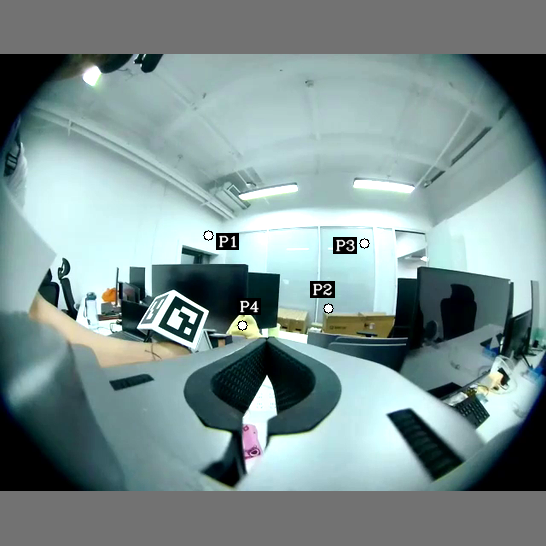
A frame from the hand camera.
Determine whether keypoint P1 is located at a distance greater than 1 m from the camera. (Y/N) Y.
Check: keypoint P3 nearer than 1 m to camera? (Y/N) N.
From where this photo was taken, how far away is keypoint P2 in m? About 2.50 m.
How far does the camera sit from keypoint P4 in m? About 0.29 m.
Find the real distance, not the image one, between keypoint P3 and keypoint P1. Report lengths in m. About 3.66 m.
